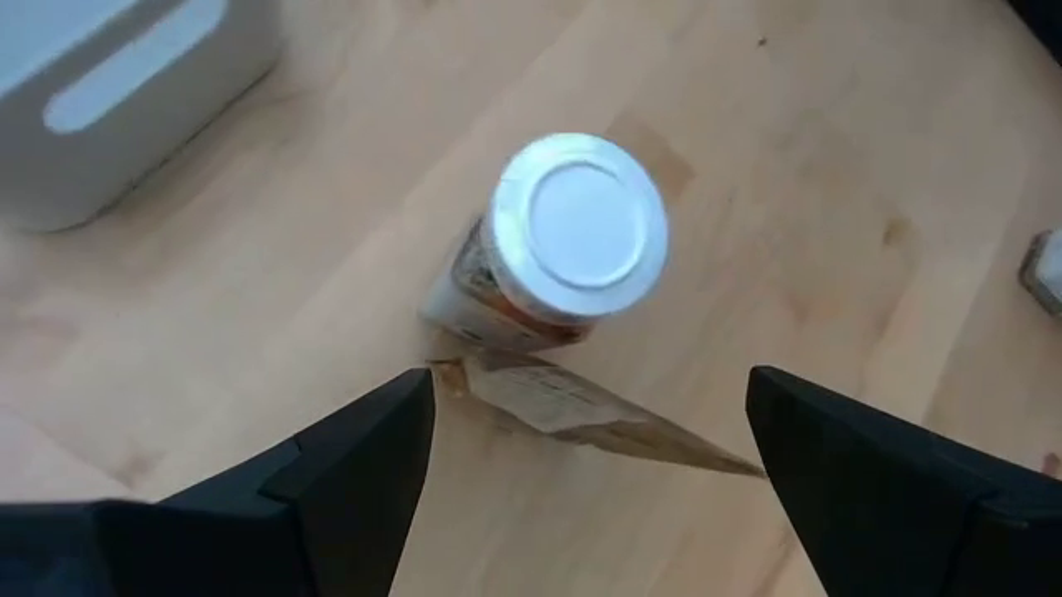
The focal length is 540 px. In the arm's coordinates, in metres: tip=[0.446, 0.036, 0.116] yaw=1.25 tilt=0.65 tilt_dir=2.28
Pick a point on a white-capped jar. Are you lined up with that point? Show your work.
White-capped jar: at (558, 259)
Where the gripper would land if lowered vertically: (458, 403)
Gap right in the image ~ -0.003 m
Gap up in the image ~ 0.031 m
Image right, in the arm's axes = (cos(yaw), sin(yaw)) = (cos(1.25), sin(1.25)) = (0.315, 0.949)
Image up, in the arm's axes = (-sin(yaw), cos(yaw)) = (-0.949, 0.315)
Move = gap right * image right + gap up * image up = -0.003 * (0.315, 0.949) + 0.031 * (-0.949, 0.315) = (-0.030, 0.007) m
Goal = tip + move = (0.446, 0.036) + (-0.030, 0.007) = (0.416, 0.043) m
Distance to move = sqrt((-0.030)**2 + 0.007**2) = 0.031 m
Lined up (within 0.02 m)? 0.031 >= 0.02, so no
